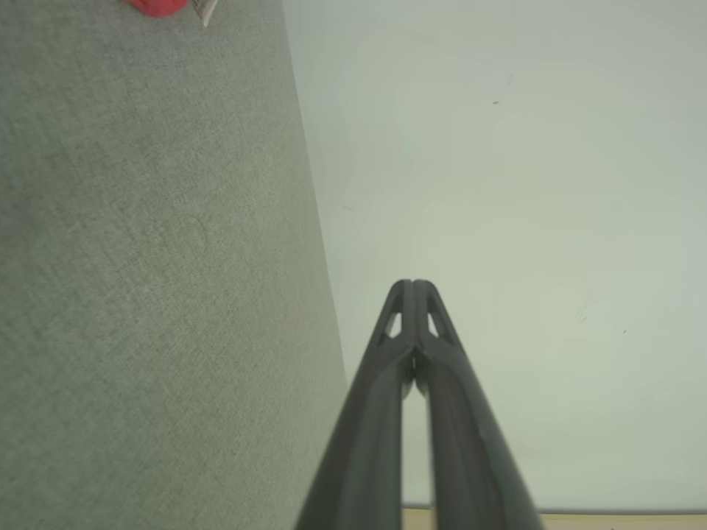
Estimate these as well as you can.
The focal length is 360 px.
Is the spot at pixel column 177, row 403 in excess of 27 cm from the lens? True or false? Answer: false
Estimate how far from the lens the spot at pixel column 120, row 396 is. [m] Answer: approximately 0.159 m
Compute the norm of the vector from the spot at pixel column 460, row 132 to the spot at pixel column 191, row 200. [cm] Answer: approximately 40.4 cm
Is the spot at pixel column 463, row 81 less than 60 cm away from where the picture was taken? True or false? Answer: true
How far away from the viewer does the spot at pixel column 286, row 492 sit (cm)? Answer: approximately 34.1 cm
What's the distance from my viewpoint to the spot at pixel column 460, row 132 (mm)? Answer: approximately 490 mm
